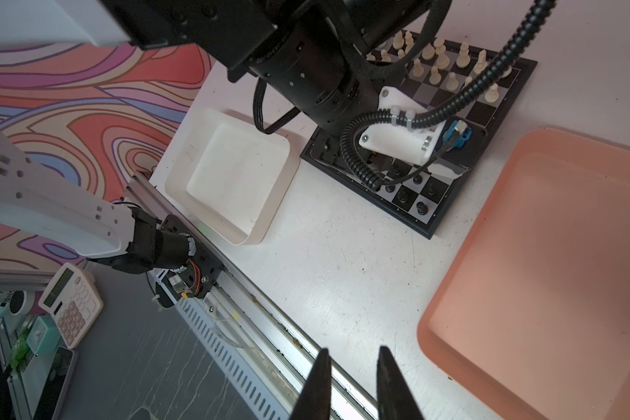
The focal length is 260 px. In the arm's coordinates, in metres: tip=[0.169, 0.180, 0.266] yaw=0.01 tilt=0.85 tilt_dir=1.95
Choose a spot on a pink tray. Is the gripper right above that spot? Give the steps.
Pink tray: at (572, 305)
Where the gripper would land: (422, 321)
Offset right in the picture ≈ 0.150 m
Offset up in the picture ≈ 0.014 m
Picture right, in the arm's axes = (cos(yaw), sin(yaw)) = (cos(0.01), sin(0.01)) = (1.000, 0.010)
Picture up, in the arm's axes = (-sin(yaw), cos(yaw)) = (-0.010, 1.000)
Move = offset right × picture right + offset up × picture up = 0.150 × (1.000, 0.010) + 0.014 × (-0.010, 1.000) = (0.150, 0.015) m
Goal = tip + move = (0.169, 0.180) + (0.150, 0.015) = (0.319, 0.195) m
Length of the move = √(0.150² + 0.015²) = 0.151 m
Lined up (within 0.02 m)? 0.151 ≥ 0.02, so no
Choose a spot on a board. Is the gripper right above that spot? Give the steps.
Board: at (485, 114)
Where the gripper would land: (422, 321)
Offset right in the picture ≈ 0.098 m
Offset up in the picture ≈ 0.234 m
Picture right, in the arm's axes = (cos(yaw), sin(yaw)) = (cos(0.01), sin(0.01)) = (1.000, 0.010)
Picture up, in the arm's axes = (-sin(yaw), cos(yaw)) = (-0.010, 1.000)
Move = offset right × picture right + offset up × picture up = 0.098 × (1.000, 0.010) + 0.234 × (-0.010, 1.000) = (0.096, 0.235) m
Goal = tip + move = (0.169, 0.180) + (0.096, 0.235) = (0.265, 0.415) m
Length of the move = √(0.096² + 0.235²) = 0.254 m
Lined up (within 0.02 m)? 0.254 ≥ 0.02, so no
